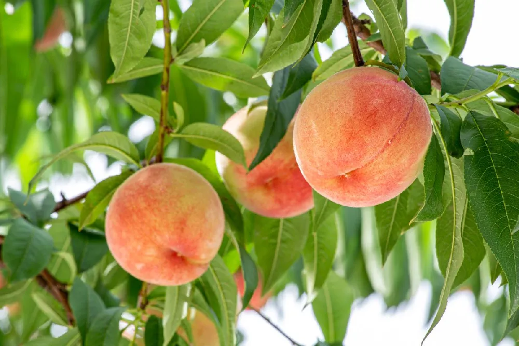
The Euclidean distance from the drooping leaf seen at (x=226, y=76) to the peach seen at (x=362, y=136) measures 17.6 cm.
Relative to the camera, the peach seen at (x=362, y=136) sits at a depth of 47.8 cm.
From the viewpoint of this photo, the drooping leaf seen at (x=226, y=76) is 63.2 cm away.
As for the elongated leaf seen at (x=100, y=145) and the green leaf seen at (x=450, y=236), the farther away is the elongated leaf.
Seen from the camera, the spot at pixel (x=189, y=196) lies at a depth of 56.3 cm.
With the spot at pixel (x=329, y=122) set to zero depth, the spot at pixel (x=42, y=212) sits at 21.1 cm.
